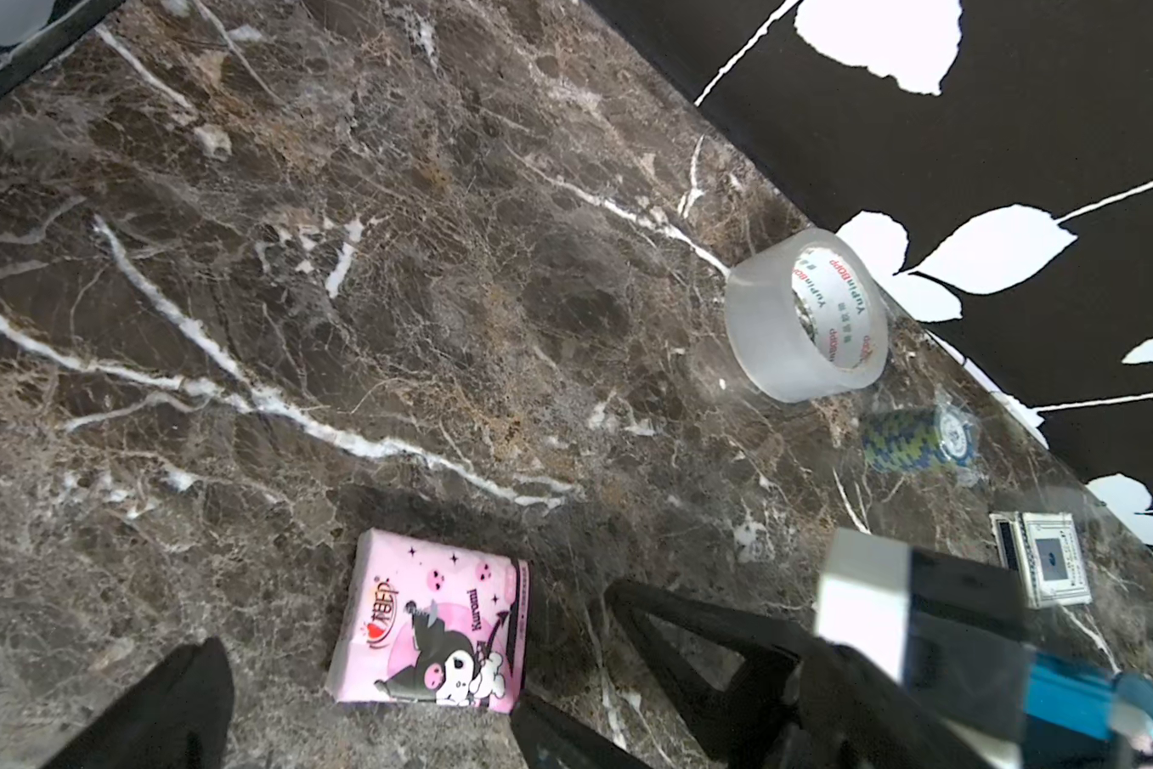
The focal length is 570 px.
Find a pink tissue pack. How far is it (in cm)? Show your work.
Position in the image: (435, 622)
Edge pixels: (346, 612), (523, 651)
Apparent size = sqrt((523 - 346)^2 + (651 - 612)^2) = 181 px
Real size ≈ 7.0 cm
Distance = focal length * real size / apparent size = 570 * 7.0 / 181 = 22.0 cm
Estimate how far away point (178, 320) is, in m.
0.22
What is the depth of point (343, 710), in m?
0.22
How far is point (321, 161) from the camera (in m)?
0.27
